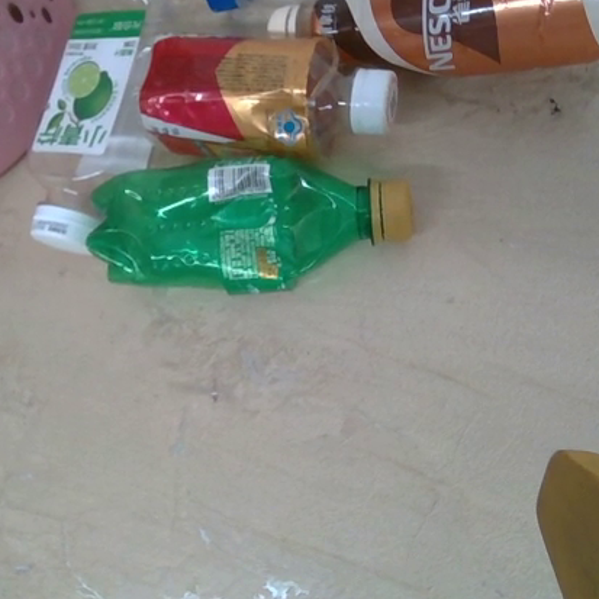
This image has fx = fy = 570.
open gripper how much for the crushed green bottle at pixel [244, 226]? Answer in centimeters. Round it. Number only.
6
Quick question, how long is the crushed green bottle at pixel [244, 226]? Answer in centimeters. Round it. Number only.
16
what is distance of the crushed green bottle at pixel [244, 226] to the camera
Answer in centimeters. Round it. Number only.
28
